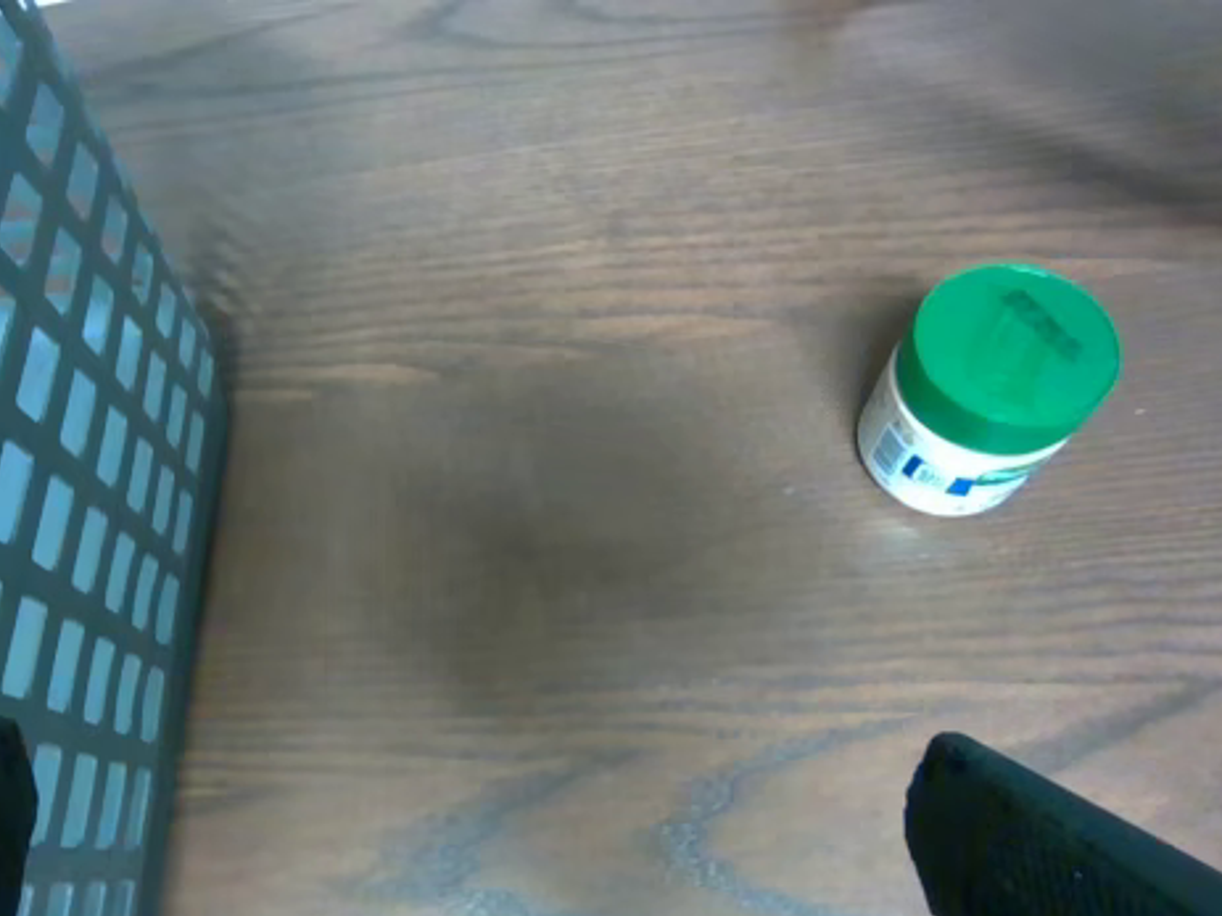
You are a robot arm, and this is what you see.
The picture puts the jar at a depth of 0.288 m.
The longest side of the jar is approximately 0.099 m.
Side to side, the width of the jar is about 0.064 m.
